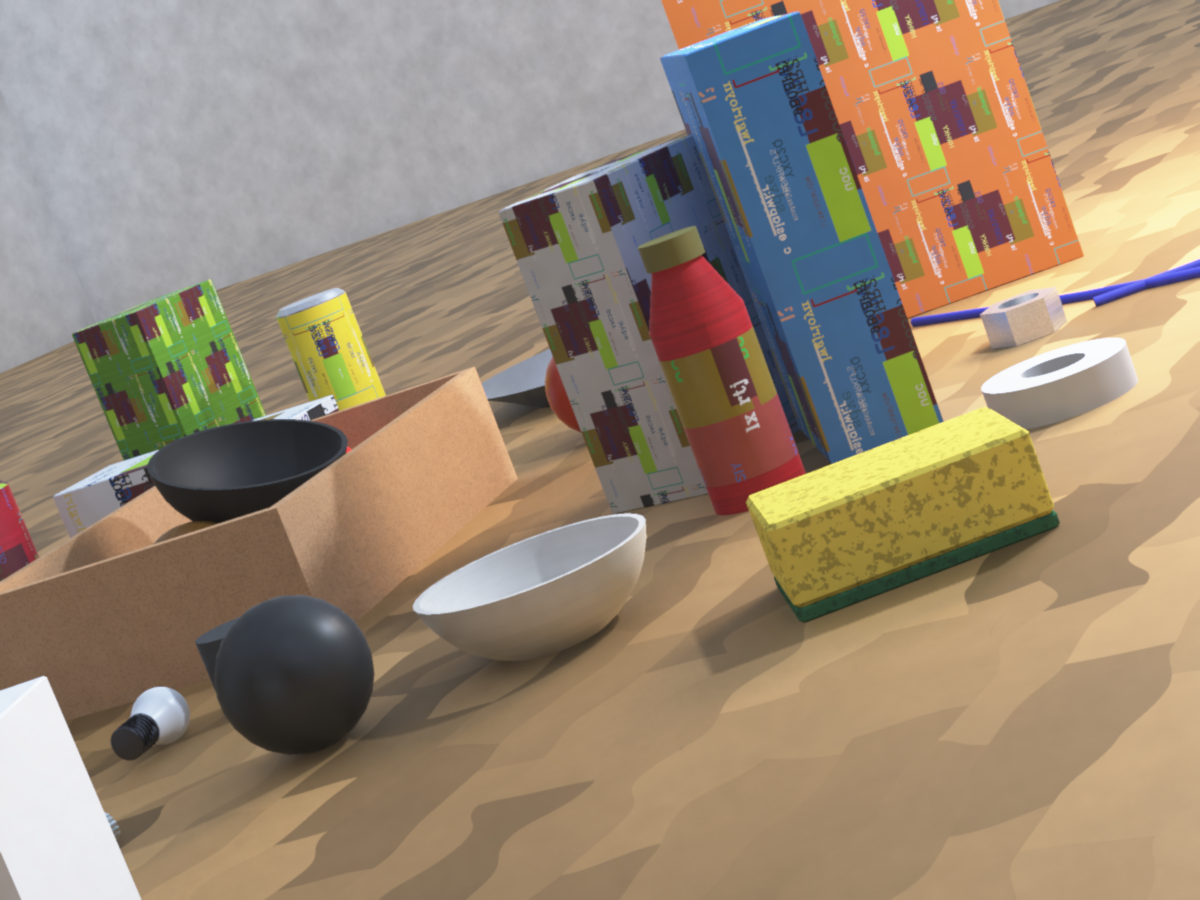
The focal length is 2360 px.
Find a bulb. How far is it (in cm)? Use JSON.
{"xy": [151, 723], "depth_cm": 108.7}
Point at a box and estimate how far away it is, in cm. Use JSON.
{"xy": [803, 235], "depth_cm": 115.1}
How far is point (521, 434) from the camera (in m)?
1.639
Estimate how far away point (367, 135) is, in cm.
516.0
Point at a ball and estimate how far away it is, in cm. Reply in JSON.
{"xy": [294, 674], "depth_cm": 96.0}
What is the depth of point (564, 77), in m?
4.887
